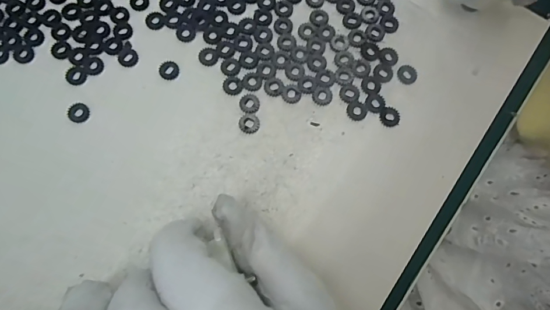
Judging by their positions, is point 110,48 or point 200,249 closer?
point 200,249

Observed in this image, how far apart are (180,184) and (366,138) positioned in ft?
0.325

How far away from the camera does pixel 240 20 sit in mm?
212

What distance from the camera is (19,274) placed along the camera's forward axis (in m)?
0.180

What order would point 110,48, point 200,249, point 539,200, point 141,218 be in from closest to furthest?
1. point 200,249
2. point 141,218
3. point 110,48
4. point 539,200

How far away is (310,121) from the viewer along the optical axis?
19.9 centimetres

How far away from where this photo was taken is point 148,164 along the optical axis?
0.193 metres

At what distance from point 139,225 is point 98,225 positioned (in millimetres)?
20

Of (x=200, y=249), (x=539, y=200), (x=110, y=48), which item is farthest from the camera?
(x=539, y=200)

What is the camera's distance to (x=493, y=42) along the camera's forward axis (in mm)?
213

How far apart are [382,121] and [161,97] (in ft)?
0.387

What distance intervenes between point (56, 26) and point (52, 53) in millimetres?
17

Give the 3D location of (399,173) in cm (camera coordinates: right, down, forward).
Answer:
(6.5, 1.0, 19.5)

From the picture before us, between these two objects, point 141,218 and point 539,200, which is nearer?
point 141,218

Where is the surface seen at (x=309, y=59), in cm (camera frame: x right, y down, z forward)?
(1.9, -5.3, 20.7)

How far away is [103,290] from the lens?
0.505 feet

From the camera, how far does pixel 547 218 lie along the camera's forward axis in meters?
0.240

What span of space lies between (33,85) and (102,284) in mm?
116

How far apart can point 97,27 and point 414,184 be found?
19.2 centimetres

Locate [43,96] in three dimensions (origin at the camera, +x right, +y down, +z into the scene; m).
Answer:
(-0.123, -0.031, 0.200)

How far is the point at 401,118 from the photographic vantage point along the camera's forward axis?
0.199m

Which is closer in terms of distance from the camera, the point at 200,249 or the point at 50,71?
the point at 200,249

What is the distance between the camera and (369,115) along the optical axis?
199 millimetres
